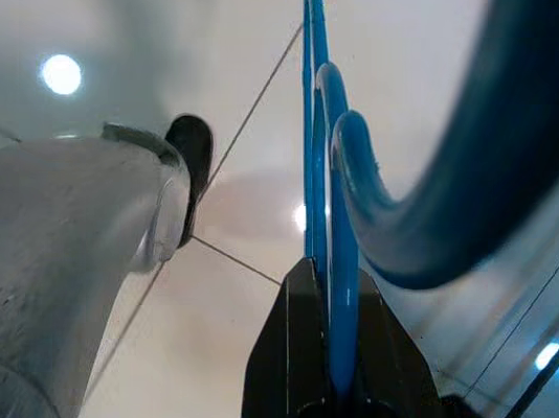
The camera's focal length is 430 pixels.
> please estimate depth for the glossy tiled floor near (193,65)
0.564 meters
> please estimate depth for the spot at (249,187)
0.608 meters
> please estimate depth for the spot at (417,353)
0.070 meters
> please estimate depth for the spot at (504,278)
0.670 meters
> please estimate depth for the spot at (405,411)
0.061 meters
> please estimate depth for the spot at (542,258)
0.672 meters
